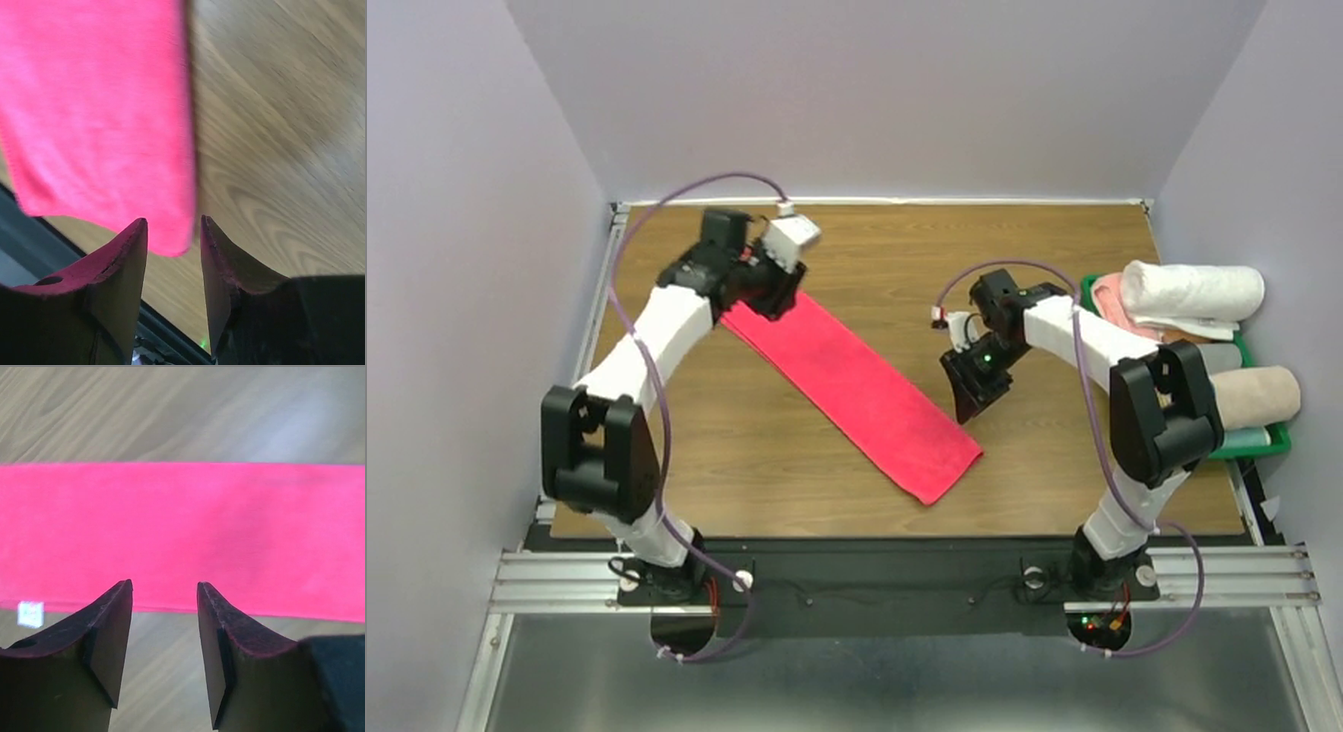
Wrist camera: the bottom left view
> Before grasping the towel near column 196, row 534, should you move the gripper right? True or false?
true
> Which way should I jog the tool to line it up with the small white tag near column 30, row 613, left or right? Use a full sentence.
For alignment with the small white tag near column 30, row 613, the direction of travel is left.
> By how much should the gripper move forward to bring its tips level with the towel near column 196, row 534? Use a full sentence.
Looking down the gripper's axis, the fingertips are behind the towel near column 196, row 534 by 12.0 cm.
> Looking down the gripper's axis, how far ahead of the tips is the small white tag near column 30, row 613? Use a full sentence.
In the pointing direction, the distance still to close between the jaws and the small white tag near column 30, row 613 is 6.9 cm.
